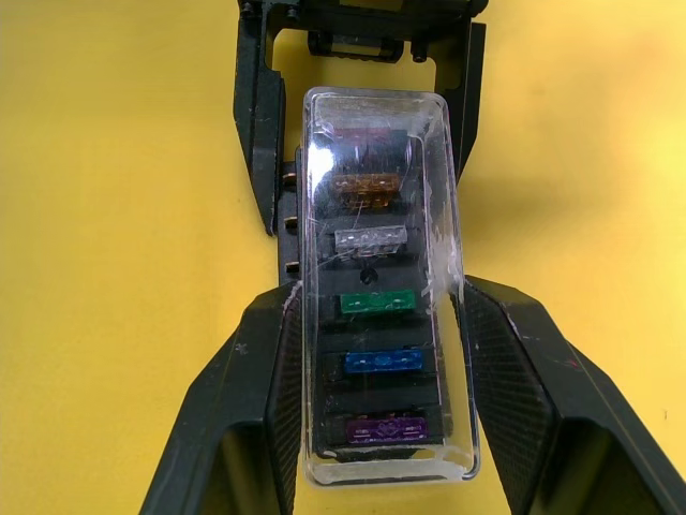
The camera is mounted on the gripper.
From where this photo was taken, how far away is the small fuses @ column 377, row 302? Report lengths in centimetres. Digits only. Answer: 10.1
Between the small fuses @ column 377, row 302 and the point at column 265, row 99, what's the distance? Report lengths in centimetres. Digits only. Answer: 7.3
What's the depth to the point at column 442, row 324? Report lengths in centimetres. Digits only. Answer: 10.2
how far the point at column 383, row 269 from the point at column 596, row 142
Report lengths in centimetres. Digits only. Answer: 12.7
